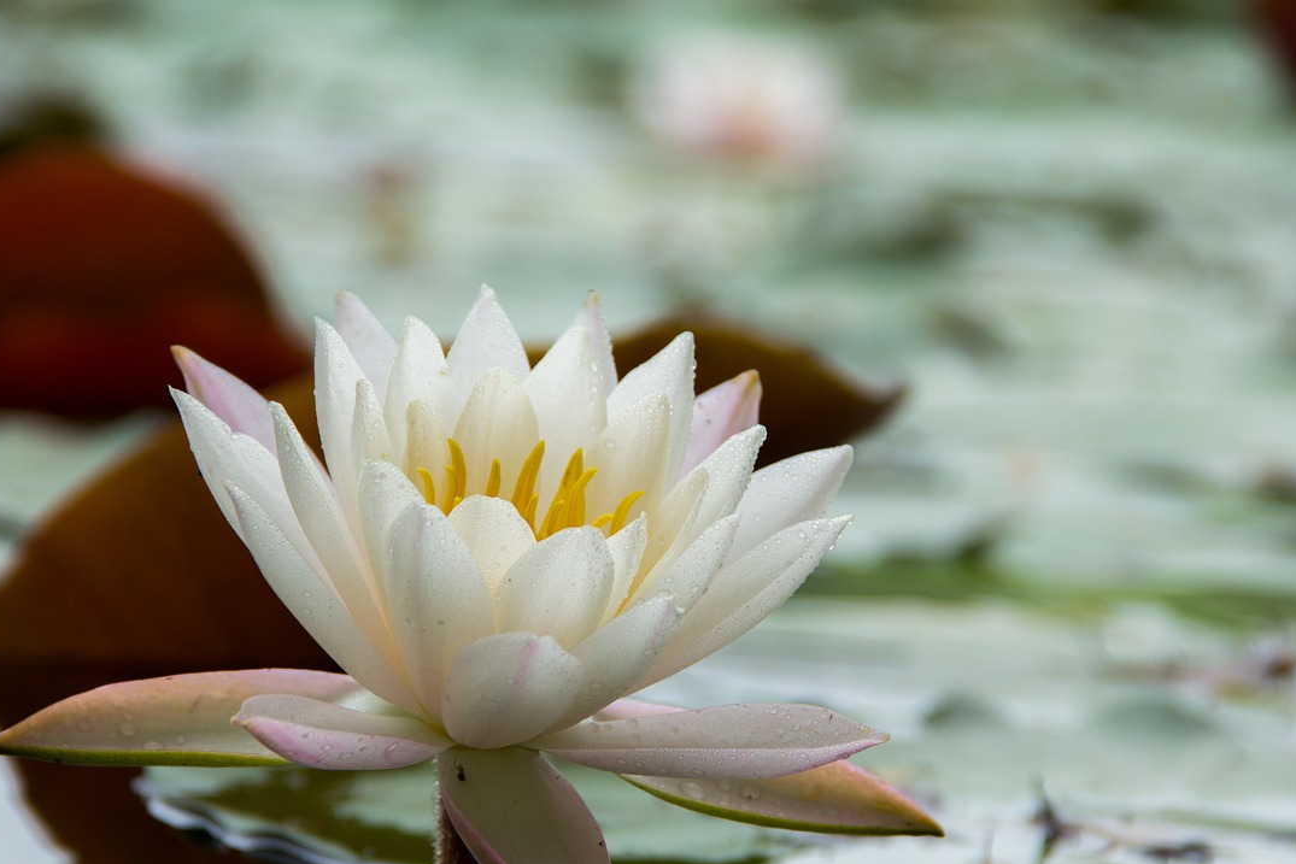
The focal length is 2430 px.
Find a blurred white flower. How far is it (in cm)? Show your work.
Position in the image: (742, 99)
Endpoints: (631, 86), (842, 113)
Span in the image = sqrt((842 - 631)^2 + (113 - 86)^2) = 213 px
Physical span: about 10.1 cm
Depth = focal length * physical span / span in the image = 2430 * 10.1 / 213 = 115.2 cm
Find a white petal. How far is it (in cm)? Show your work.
Position in the image: (715, 741)
Endpoints: (539, 747), (885, 734)
Span in the image = sqrt((885 - 539)^2 + (747 - 734)^2) = 346 px
Physical span: about 4.2 cm
Depth = focal length * physical span / span in the image = 2430 * 4.2 / 346 = 29.5 cm
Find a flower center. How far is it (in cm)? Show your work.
Position in the image: (527, 494)
Endpoints: (416, 471), (632, 507)
Span in the image = sqrt((632 - 416)^2 + (507 - 471)^2) = 219 px
Physical span: about 2.9 cm
Depth = focal length * physical span / span in the image = 2430 * 2.9 / 219 = 32.2 cm
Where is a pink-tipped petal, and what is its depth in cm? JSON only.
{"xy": [163, 721], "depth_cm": 29.9}
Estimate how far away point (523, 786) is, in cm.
30.1
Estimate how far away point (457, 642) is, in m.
0.292
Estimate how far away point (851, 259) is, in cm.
87.5
